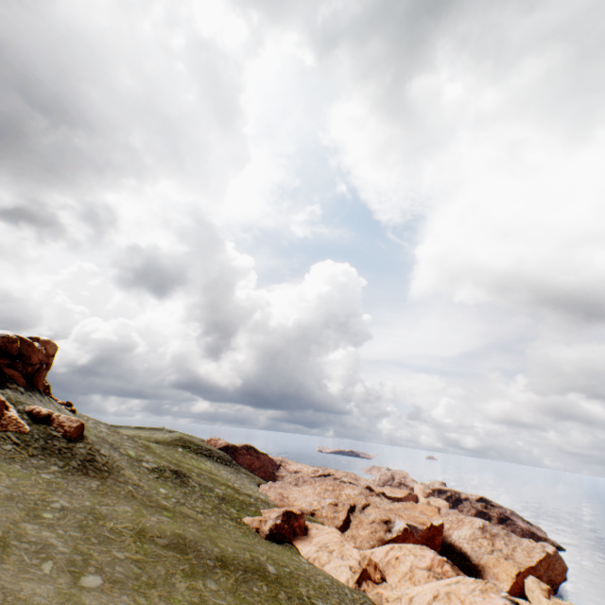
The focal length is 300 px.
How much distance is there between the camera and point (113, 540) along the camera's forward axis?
1811 cm

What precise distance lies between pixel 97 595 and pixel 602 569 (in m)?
119

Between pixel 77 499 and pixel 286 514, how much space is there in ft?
93.0

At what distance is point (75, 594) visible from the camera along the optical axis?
11188 millimetres

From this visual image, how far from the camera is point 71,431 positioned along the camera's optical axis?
93.4 ft

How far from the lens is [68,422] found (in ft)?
95.7

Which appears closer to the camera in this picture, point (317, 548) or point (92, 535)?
point (92, 535)

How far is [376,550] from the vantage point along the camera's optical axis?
3888 cm

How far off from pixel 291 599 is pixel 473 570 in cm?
6045

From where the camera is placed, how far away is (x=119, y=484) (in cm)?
2703

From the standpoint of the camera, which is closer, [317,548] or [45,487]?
[45,487]

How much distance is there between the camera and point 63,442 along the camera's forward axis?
2709cm

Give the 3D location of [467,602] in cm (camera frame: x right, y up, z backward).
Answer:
(1249, -2273, -2291)

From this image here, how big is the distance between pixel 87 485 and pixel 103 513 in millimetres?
4989

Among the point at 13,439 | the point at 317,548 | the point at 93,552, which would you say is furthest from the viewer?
the point at 317,548

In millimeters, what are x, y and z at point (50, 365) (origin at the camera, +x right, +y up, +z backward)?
(-36956, -9222, -44375)

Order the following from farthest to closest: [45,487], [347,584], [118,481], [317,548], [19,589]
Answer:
1. [317,548]
2. [347,584]
3. [118,481]
4. [45,487]
5. [19,589]

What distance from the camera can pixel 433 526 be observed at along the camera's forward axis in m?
57.7

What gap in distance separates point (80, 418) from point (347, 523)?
48.3 meters

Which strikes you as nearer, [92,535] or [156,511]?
[92,535]

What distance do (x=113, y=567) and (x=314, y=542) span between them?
31803 mm

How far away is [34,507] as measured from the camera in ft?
57.7

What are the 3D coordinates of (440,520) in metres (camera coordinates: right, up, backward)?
(27.48, -43.53, -60.44)
